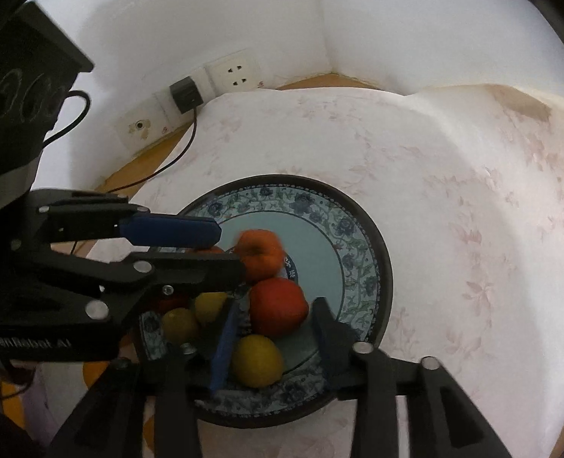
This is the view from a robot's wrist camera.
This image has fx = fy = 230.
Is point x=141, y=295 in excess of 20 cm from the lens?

nope

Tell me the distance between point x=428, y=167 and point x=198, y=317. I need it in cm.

roughly 22.3 cm

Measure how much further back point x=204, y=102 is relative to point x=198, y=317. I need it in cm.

roughly 22.6 cm

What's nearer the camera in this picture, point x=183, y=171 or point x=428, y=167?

point x=428, y=167

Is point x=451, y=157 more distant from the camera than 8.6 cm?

yep

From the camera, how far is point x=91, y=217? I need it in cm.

roughly 9.5 cm

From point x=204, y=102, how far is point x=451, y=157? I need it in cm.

roughly 37.5 cm

